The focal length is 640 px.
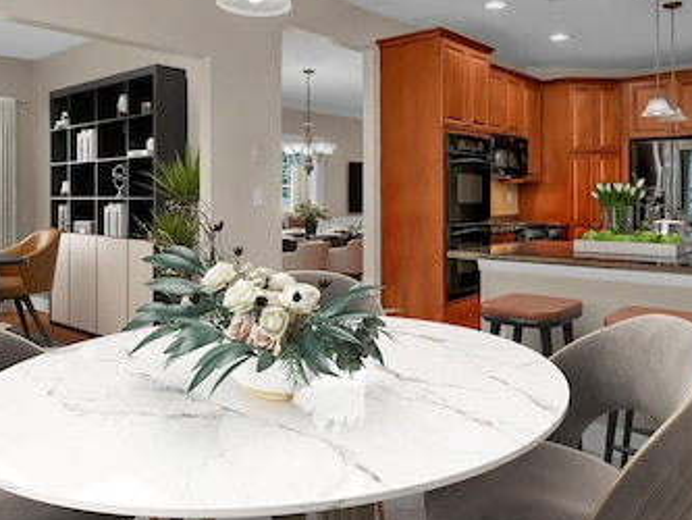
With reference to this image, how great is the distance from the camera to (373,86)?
5006mm

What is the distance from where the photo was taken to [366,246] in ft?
16.7

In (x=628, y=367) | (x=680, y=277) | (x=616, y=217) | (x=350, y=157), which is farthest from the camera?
(x=350, y=157)

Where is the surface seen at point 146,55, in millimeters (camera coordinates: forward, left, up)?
(5335, 1665, 1730)

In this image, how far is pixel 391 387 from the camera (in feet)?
4.48

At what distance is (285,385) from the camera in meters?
1.25

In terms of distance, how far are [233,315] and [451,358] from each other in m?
0.61

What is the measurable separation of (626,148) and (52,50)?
19.0 feet

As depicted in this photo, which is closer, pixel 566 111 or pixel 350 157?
pixel 566 111

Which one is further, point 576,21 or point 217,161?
point 576,21

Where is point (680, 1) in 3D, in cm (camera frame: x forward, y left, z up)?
(446, -250, 192)

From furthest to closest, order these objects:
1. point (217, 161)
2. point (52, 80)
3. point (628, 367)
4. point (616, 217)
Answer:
point (52, 80), point (217, 161), point (616, 217), point (628, 367)

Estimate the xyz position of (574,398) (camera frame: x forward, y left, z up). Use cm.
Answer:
(170, -61, -36)

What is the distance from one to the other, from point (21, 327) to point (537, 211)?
5005 millimetres

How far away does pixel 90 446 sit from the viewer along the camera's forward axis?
1.07 m

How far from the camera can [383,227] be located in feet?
16.5

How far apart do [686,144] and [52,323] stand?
6174 millimetres

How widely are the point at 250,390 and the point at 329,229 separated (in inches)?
349

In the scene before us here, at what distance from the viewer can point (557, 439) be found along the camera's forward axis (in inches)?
69.3

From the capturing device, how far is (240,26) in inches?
153

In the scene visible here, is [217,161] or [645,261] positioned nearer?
[645,261]

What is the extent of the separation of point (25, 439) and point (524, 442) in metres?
0.80

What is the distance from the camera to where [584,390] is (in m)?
1.69
